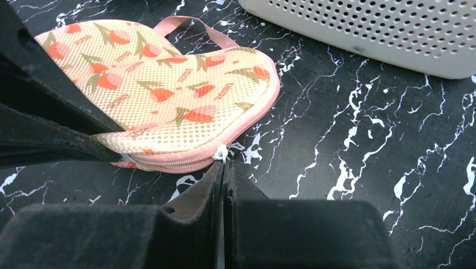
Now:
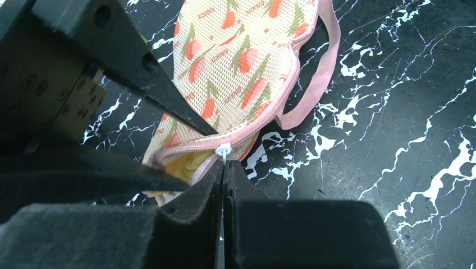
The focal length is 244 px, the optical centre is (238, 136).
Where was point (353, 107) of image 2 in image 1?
[257, 143]
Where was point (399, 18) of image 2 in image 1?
[281, 69]
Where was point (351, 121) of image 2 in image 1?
[257, 156]
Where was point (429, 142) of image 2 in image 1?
[319, 166]
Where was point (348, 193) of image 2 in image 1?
hidden
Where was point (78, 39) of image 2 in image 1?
moved
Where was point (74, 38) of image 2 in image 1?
moved
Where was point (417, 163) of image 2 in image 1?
[314, 186]
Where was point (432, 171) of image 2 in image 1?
[325, 190]
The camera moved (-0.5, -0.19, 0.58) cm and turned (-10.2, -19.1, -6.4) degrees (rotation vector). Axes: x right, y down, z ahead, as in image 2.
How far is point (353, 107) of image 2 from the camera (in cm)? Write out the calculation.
Match in image 1: (257, 143)
Lens distortion: small
Without the rotation = (257, 143) rotated by (10.2, 19.1, 6.4) degrees = (347, 105)
Shift in x = 347 − 353 = -6 px, too small to triangulate
Depth by eye ≈ 24.6 cm
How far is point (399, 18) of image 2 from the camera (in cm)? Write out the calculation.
Match in image 1: (281, 69)
Lens distortion: small
Without the rotation = (281, 69) rotated by (10.2, 19.1, 6.4) degrees = (393, 17)
Shift in x = 393 − 399 = -6 px, too small to triangulate
Depth by eye ≈ 25.4 cm
